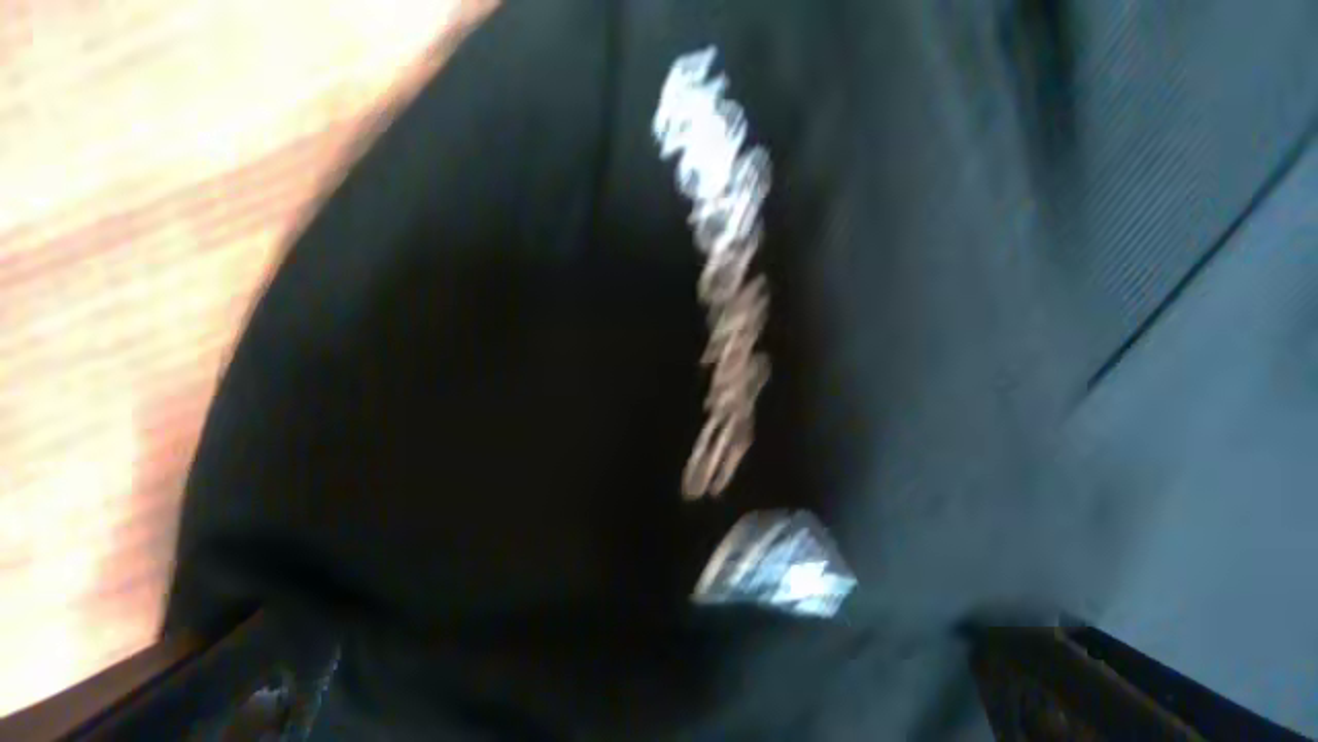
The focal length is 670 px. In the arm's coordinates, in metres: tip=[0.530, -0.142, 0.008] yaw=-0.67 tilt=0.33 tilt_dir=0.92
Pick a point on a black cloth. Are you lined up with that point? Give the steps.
Black cloth: at (1032, 147)
Going straight down, the gripper lands at: (656, 578)
Offset right in the image: about 0.055 m
Offset up in the image: about 0.066 m
Image right, in the arm's axes = (cos(yaw), sin(yaw)) = (cos(-0.67), sin(-0.67)) = (0.784, -0.621)
Image up, in the arm's axes = (-sin(yaw), cos(yaw)) = (0.621, 0.784)
Move = offset right * image right + offset up * image up = 0.055 * (0.784, -0.621) + 0.066 * (0.621, 0.784) = (0.084, 0.018) m
Target = tip + move = (0.530, -0.142) + (0.084, 0.018) = (0.614, -0.124) m
Distance to move = sqrt(0.084^2 + 0.018^2) = 0.086 m
Lined up (within 0.02 m)? 0.086 >= 0.02, so no
